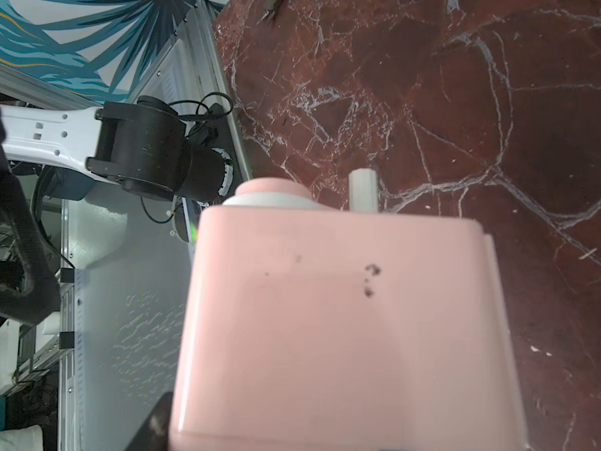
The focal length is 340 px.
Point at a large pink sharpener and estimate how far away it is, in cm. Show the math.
Position in the image: (347, 357)
Edge pixels: (183, 333), (516, 378)
Apparent size = √((516 − 183)² + (378 − 333)²) = 336 px
Real size ≈ 7.4 cm
Depth = focal length × real size ÷ apparent size = 340 × 7.4 ÷ 336 = 7.5 cm
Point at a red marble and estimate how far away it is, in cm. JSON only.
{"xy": [522, 61], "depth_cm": 23.2}
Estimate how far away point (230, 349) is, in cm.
7.5
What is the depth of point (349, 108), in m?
0.324
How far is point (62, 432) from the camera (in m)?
0.621
